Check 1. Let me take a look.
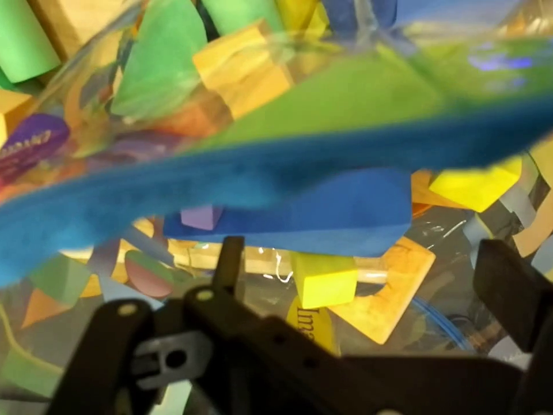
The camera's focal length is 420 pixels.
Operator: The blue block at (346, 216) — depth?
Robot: Roughly 23.3 centimeters.
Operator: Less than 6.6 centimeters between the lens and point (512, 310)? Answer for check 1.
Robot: No.
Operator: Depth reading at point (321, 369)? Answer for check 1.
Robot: Roughly 8.1 centimeters.
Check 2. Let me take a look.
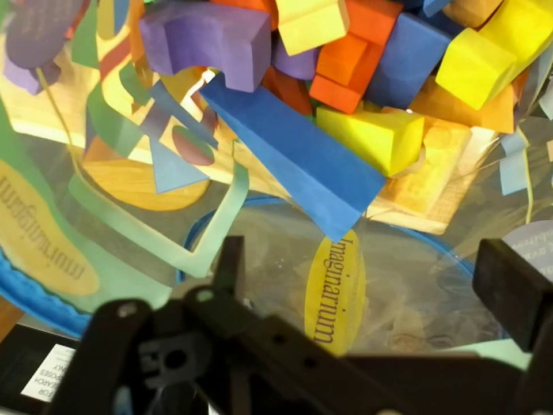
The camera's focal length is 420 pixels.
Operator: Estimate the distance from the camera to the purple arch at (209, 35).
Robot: Roughly 26.6 centimeters.
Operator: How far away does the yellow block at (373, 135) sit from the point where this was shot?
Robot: Roughly 29.4 centimeters.
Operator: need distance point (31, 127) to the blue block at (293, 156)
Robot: Roughly 16.1 centimeters.
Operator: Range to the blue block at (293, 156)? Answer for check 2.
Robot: Roughly 29.8 centimeters.
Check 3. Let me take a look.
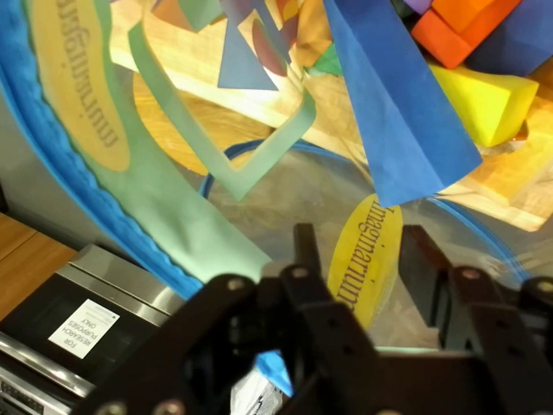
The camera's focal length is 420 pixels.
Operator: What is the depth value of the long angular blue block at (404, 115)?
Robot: Roughly 24.4 centimeters.
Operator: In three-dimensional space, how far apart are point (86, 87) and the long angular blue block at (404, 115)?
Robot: Roughly 16.8 centimeters.
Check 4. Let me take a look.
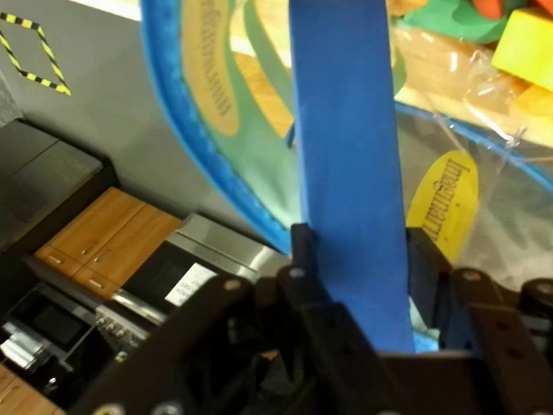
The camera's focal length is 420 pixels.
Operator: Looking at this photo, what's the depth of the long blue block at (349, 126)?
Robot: Roughly 16.5 centimeters.
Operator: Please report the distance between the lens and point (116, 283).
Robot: Roughly 219.6 centimeters.
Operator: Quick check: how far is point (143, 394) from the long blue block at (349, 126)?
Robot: Roughly 12.0 centimeters.
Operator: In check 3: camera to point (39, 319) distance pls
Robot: Roughly 195.0 centimeters.
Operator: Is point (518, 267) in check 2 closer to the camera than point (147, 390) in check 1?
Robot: No.
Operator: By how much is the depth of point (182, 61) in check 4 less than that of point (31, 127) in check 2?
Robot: 4.1 centimeters.
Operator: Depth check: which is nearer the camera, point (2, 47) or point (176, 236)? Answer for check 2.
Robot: Point (2, 47).
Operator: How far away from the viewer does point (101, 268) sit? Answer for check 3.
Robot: Roughly 220.8 centimeters.
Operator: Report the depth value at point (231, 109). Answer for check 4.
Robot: Roughly 18.8 centimeters.
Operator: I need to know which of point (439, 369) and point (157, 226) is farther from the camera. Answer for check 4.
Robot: Point (157, 226).
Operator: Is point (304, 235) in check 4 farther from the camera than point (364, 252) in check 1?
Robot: No.
